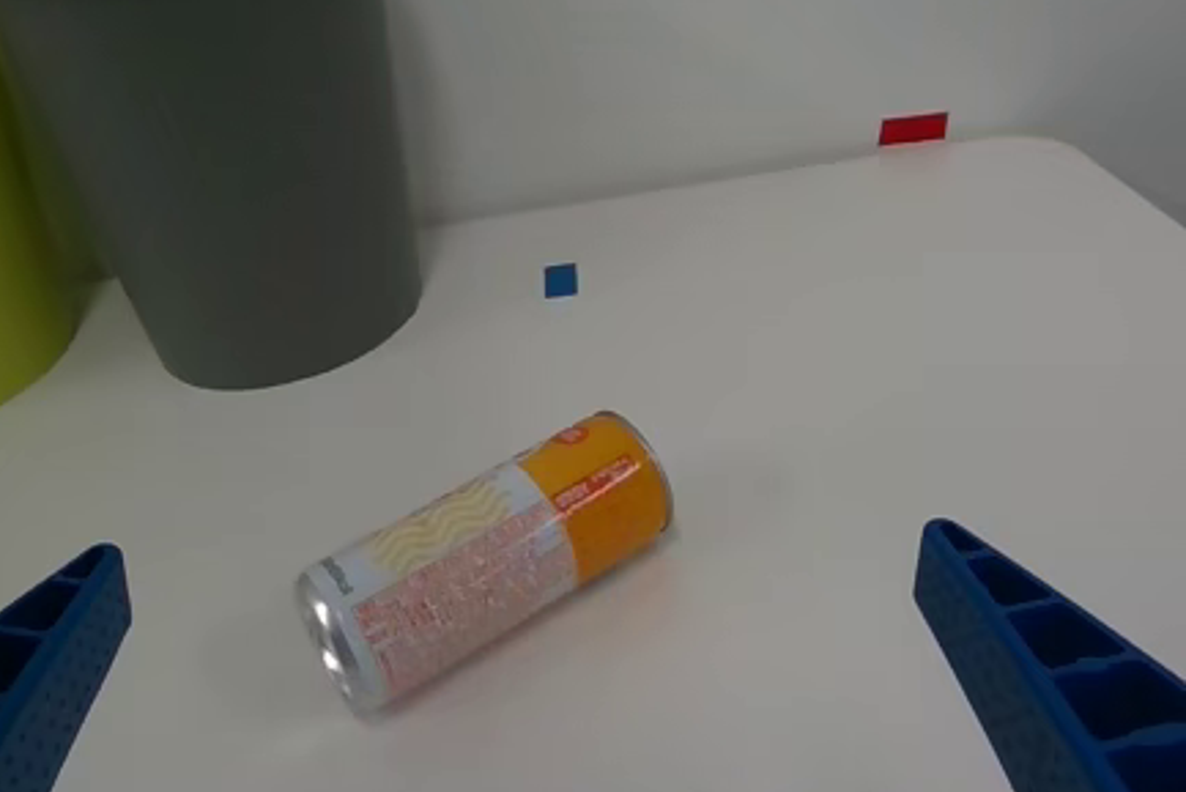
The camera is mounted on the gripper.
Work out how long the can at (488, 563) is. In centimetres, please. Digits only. 13.5
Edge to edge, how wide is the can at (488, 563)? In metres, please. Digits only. 0.054
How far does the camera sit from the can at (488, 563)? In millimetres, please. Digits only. 365
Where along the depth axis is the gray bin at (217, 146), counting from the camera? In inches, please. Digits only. 19.7
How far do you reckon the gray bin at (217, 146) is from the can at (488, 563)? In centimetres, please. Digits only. 24.3
